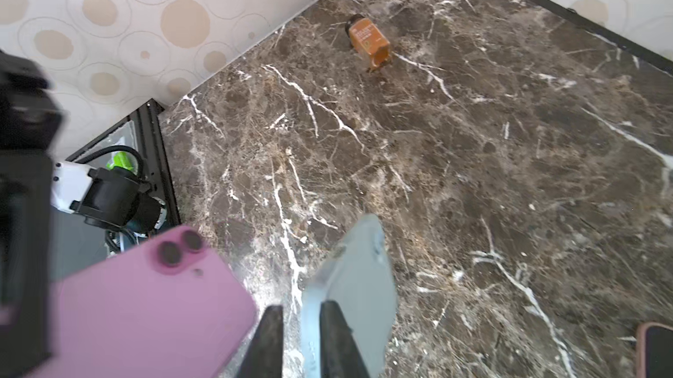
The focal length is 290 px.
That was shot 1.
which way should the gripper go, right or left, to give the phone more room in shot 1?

right

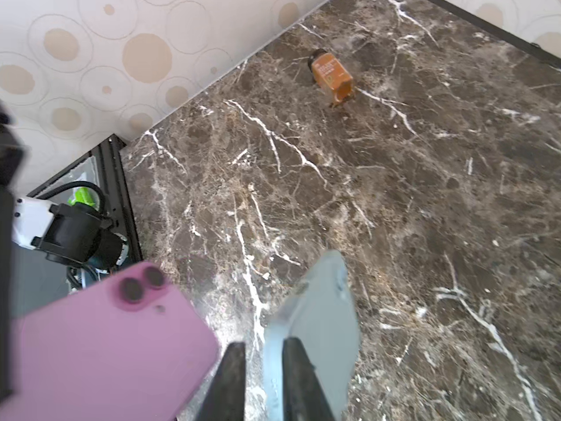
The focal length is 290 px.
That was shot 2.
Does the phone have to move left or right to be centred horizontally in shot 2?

right

